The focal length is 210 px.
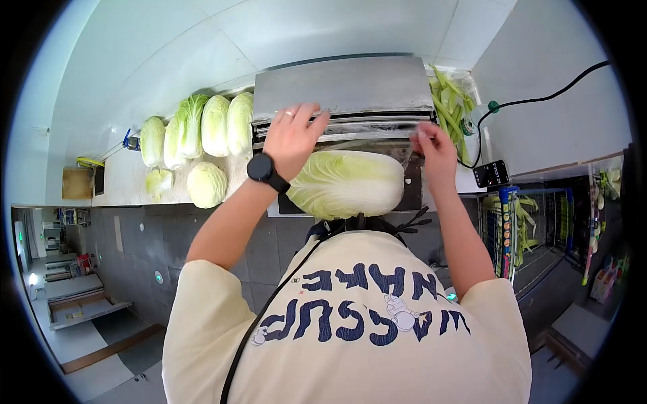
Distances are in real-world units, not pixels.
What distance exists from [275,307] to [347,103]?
0.47 m

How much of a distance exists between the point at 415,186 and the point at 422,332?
0.40 metres

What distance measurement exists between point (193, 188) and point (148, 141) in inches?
16.75

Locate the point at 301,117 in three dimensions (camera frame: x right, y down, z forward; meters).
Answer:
(-0.031, -0.120, 0.299)

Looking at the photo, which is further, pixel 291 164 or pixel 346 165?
pixel 346 165

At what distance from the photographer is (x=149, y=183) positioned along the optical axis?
2.796 ft

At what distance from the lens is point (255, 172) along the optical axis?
0.31m

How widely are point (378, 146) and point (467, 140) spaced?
0.39 m

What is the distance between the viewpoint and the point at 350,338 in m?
0.17

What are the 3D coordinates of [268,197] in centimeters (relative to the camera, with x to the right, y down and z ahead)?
(-8.9, 0.2, 33.8)

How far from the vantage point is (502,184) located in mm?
445

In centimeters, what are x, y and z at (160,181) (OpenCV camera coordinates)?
(-84.7, -8.1, 84.2)

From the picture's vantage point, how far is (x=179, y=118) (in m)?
0.58

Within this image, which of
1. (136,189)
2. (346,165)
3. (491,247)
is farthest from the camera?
(136,189)

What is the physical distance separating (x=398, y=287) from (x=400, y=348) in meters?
0.10

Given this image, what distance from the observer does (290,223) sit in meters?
1.53

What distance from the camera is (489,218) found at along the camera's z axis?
29.55 inches

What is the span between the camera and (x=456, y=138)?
539 millimetres

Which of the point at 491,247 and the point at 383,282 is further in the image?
the point at 491,247

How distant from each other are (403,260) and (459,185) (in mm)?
465

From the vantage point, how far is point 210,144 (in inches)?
25.61

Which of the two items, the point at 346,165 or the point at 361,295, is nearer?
the point at 361,295

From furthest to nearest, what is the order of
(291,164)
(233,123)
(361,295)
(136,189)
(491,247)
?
(136,189)
(491,247)
(233,123)
(291,164)
(361,295)
